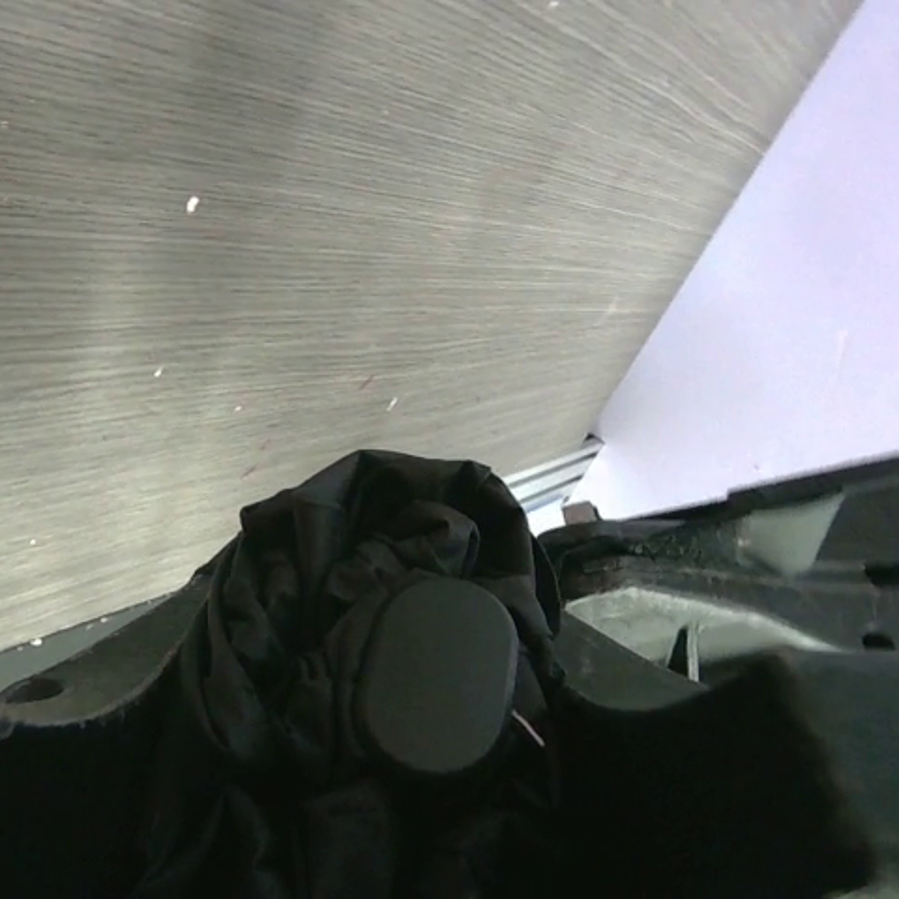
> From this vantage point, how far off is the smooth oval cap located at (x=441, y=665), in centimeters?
approx. 7.5 cm
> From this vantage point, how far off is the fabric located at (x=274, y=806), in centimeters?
approx. 7.8 cm
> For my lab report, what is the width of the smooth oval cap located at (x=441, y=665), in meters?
approx. 0.015 m
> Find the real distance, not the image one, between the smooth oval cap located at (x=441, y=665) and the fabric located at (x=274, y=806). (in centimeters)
approx. 2.4 cm
